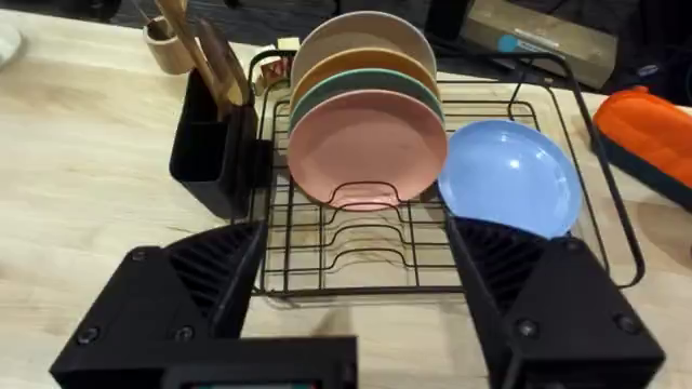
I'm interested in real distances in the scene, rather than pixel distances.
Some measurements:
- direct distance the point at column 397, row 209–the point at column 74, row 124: 459 mm
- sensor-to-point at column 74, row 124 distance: 546 mm
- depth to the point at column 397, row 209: 499 mm
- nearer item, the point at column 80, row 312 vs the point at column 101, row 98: The point at column 80, row 312
